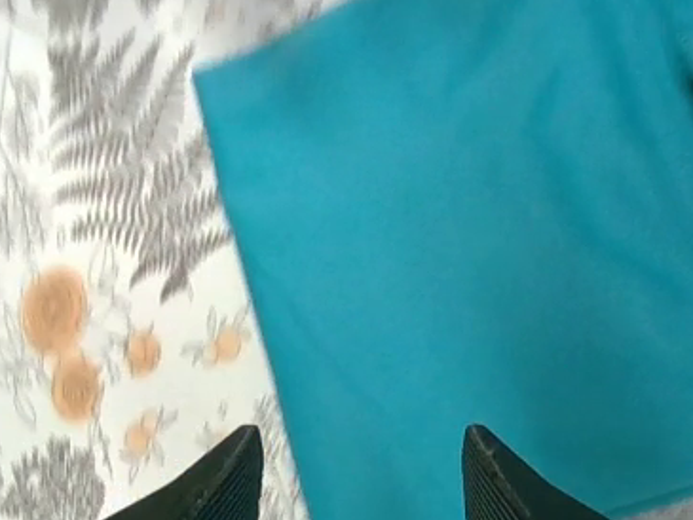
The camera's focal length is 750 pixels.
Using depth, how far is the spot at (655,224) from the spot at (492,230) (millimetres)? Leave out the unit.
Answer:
56
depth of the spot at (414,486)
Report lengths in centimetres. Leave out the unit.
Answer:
26
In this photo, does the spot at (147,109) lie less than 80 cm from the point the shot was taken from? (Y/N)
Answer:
Y.
